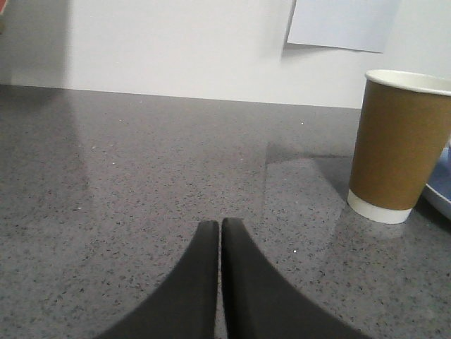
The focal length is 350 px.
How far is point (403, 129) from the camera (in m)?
0.29
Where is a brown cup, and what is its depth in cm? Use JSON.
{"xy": [404, 126], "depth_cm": 28.8}
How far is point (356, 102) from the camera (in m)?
0.71
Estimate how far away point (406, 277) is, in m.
0.25
